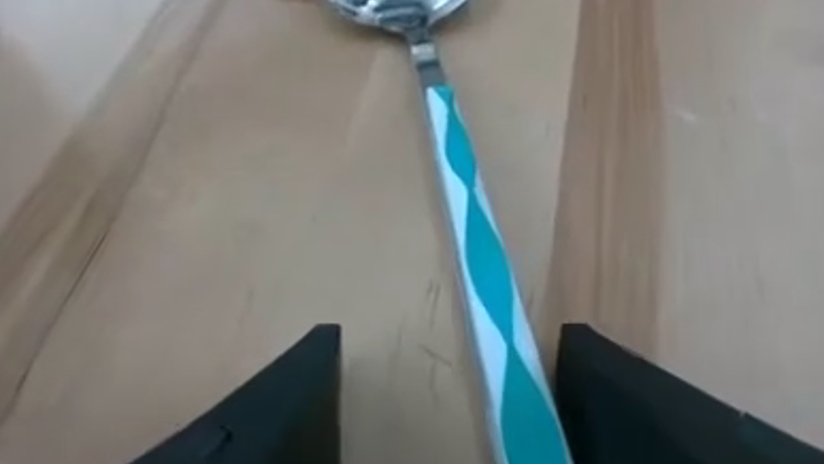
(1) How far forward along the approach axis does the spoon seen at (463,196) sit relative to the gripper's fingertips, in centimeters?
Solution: 2.4 centimeters
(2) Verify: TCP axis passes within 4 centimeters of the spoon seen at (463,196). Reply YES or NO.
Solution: YES
